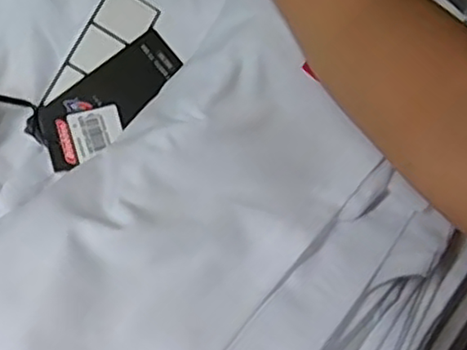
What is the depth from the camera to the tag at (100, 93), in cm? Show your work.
Opposite edges: (45, 146), (176, 55)
Real size parallel to the image plane ≈ 10.8 cm
Apparent size = √((176 - 45)² + (146 - 55)²) = 160 px
Focal length ≈ 650 px
Distance from the camera = focal length · real size / apparent size = 650 · 10.8 / 160 = 43.9 cm
